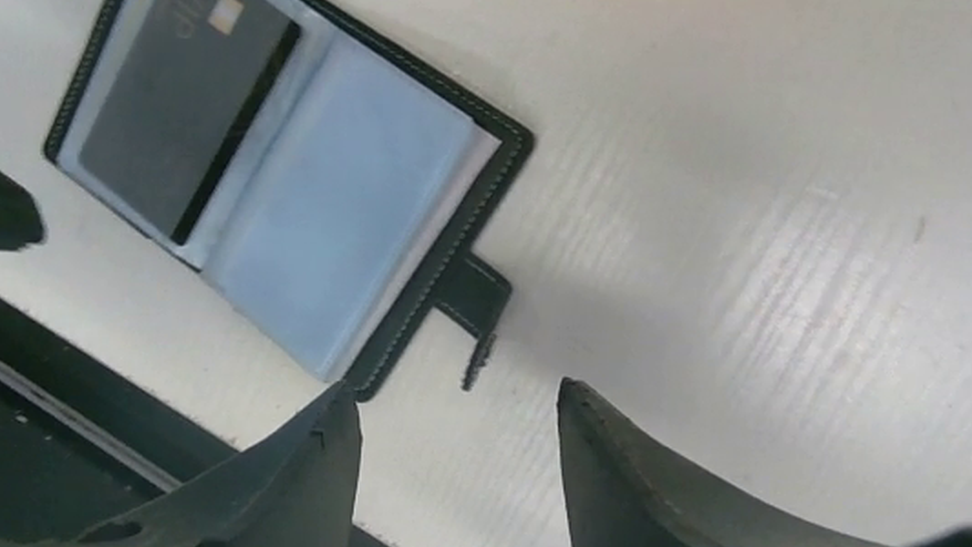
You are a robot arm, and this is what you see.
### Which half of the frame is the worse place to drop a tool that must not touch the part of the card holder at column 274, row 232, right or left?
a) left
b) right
a

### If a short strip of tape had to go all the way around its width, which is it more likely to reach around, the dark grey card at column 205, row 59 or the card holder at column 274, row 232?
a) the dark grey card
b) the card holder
a

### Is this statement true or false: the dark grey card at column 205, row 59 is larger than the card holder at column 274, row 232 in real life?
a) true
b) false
b

